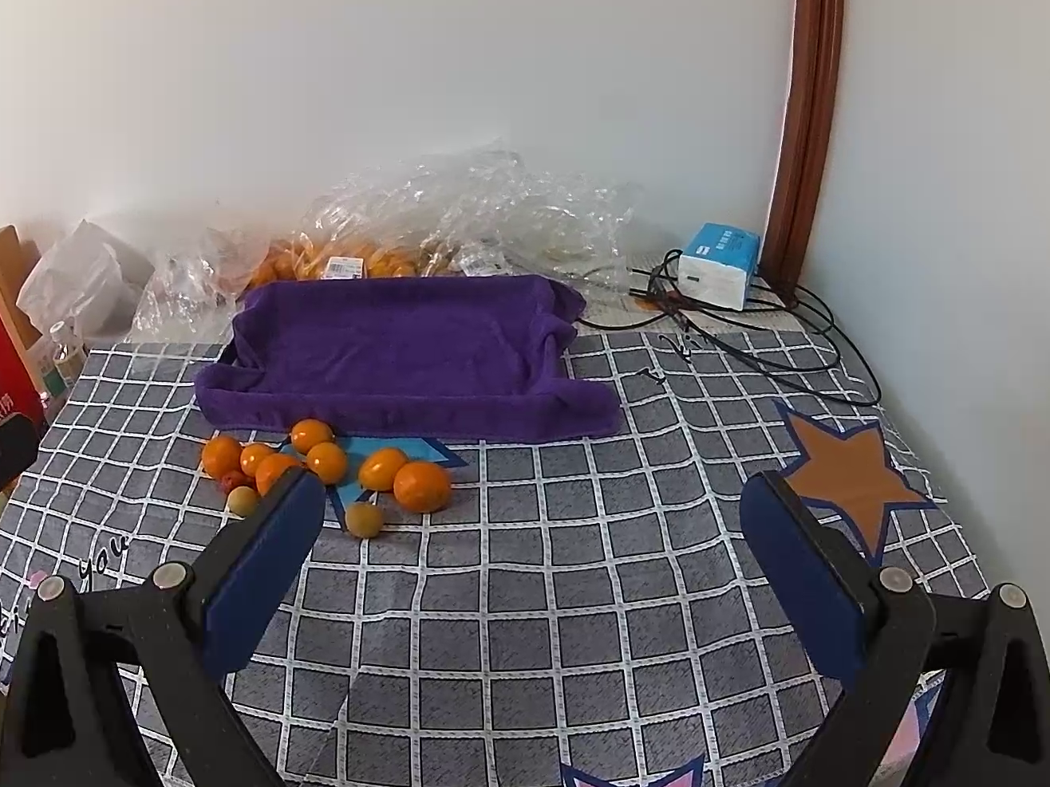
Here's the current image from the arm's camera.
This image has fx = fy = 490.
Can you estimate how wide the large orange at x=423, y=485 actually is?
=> ~41 millimetres
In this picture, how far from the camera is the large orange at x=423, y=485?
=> ~325 millimetres
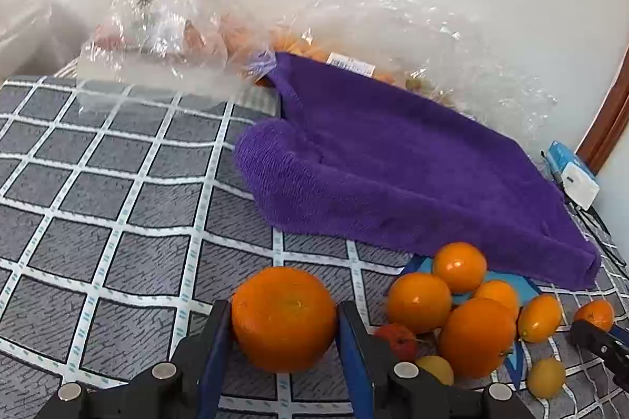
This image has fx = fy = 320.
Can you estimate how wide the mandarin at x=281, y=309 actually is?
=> ~36 millimetres
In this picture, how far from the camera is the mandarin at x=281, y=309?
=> ~105 millimetres
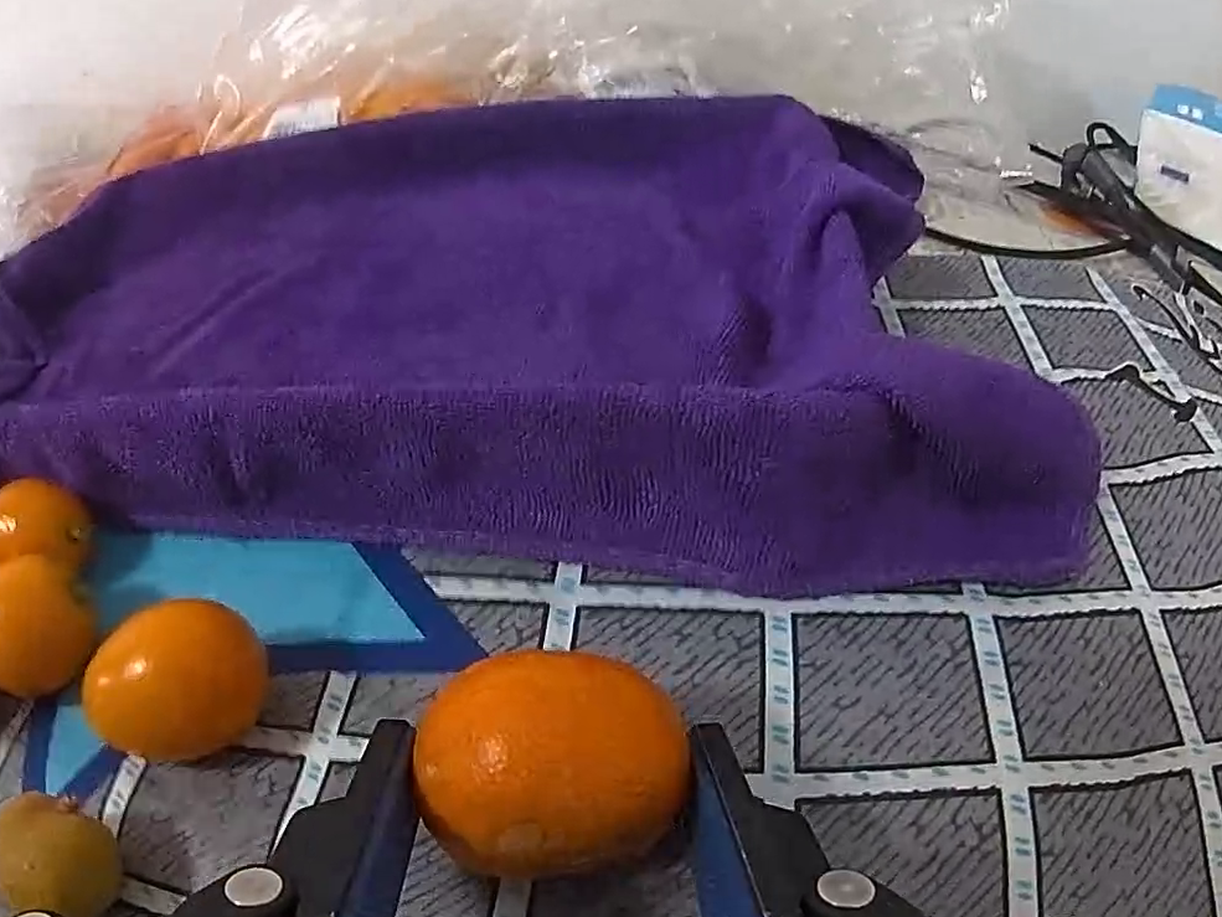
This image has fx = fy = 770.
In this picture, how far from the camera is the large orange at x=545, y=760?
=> ~96 millimetres
